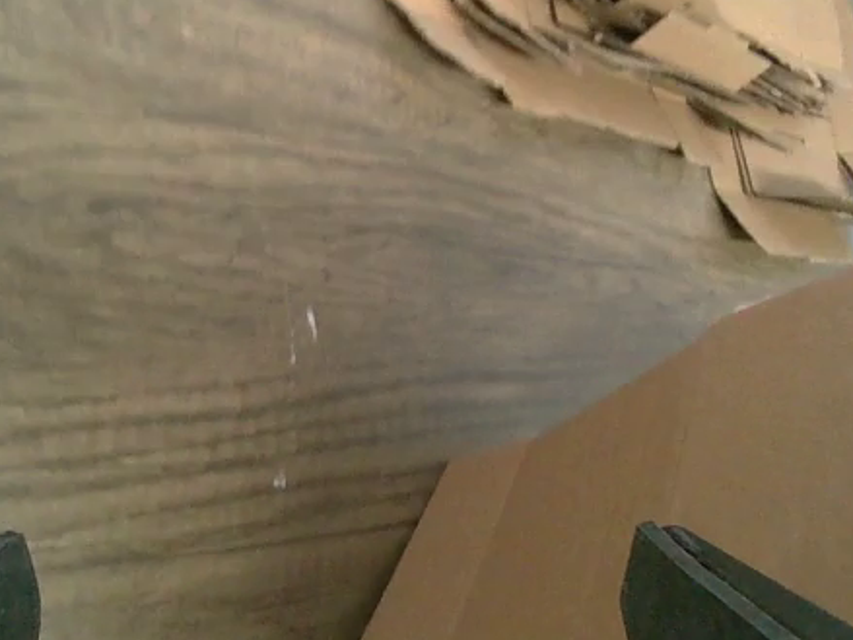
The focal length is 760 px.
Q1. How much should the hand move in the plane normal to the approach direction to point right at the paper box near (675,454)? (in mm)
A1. Right by 97 mm / down by 58 mm

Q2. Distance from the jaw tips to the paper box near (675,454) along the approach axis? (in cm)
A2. 10.2 cm

